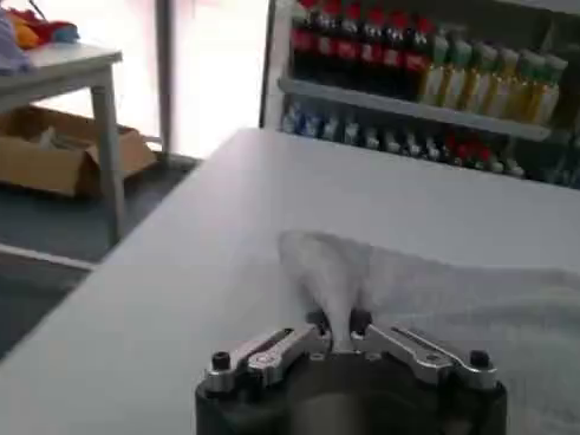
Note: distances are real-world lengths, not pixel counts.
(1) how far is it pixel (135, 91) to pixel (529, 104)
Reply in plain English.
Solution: The segment joining pixel (135, 91) and pixel (529, 104) has a length of 1803 millimetres.
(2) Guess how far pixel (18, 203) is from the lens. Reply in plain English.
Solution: Seen from the camera, pixel (18, 203) lies at a depth of 1647 millimetres.
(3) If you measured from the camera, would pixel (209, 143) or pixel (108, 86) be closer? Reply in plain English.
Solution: Of pixel (108, 86) and pixel (209, 143), the one nearer the lens is pixel (108, 86).
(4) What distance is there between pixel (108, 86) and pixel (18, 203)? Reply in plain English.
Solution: The distance of pixel (108, 86) from pixel (18, 203) is about 978 millimetres.
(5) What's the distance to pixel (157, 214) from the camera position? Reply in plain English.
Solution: Pixel (157, 214) has a depth from the camera of 346 millimetres.
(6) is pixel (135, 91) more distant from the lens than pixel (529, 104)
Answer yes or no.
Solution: yes
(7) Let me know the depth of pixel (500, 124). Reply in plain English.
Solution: Seen from the camera, pixel (500, 124) lies at a depth of 1192 millimetres.
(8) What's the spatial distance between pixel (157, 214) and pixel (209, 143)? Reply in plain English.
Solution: In the real scene, pixel (157, 214) and pixel (209, 143) are separated by 1826 millimetres, point to point.
